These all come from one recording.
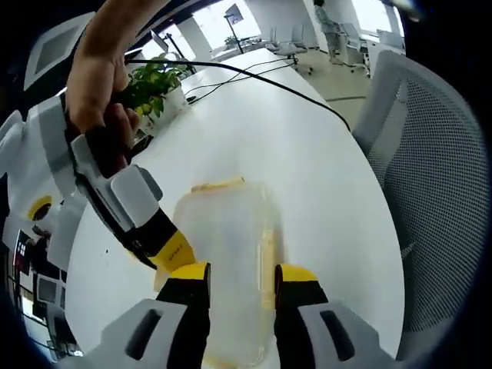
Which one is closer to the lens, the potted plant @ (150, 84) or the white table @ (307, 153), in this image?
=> The white table, I think.
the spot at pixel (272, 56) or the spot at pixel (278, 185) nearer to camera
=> The spot at pixel (278, 185) is nearer the lens.
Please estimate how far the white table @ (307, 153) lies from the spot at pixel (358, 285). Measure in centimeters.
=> 20.4 cm or so.
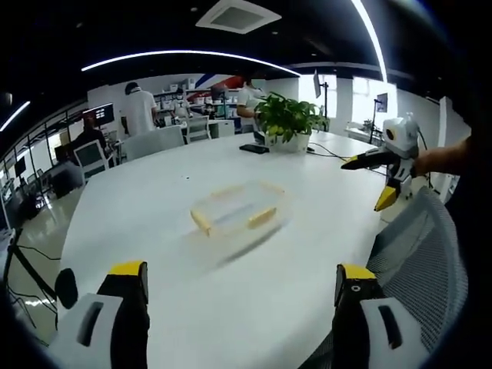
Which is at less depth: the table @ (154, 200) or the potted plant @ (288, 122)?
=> The table is nearer.
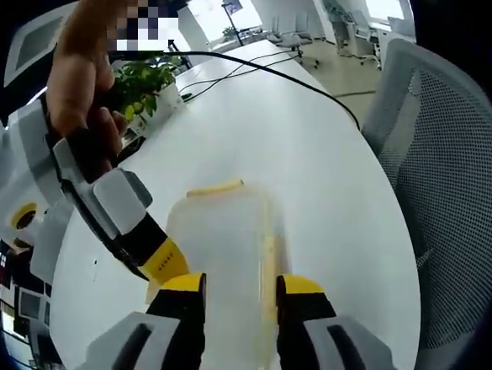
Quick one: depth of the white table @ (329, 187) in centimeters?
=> That's 20.5 cm.
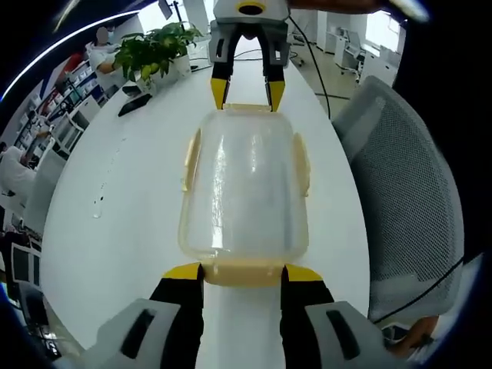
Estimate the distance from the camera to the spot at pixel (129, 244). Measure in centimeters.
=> 24.5 cm.
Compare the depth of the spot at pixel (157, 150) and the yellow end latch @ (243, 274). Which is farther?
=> It's the spot at pixel (157, 150).
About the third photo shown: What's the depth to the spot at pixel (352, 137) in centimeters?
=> Its depth is about 23.8 cm.
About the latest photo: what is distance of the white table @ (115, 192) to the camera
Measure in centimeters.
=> The camera is 30.6 cm from the white table @ (115, 192).
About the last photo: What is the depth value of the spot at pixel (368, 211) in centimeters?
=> It's about 26.6 cm away.
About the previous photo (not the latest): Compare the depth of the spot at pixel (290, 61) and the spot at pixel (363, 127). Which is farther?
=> The spot at pixel (290, 61), by depth.
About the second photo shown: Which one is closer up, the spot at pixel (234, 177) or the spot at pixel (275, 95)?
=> The spot at pixel (234, 177) is closest.
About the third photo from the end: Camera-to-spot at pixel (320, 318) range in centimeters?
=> I'd say 15.4 cm.
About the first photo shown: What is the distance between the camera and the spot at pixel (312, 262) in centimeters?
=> 15.5 cm or so.
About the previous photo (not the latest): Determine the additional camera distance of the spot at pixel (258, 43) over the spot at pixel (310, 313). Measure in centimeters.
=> About 107.5 cm.
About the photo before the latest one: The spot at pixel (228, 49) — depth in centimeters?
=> Estimated at 237.5 cm.
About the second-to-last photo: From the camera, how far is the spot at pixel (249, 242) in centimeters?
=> That's 20.2 cm.
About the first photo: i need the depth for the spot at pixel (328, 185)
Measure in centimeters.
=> Looks like 19.9 cm.
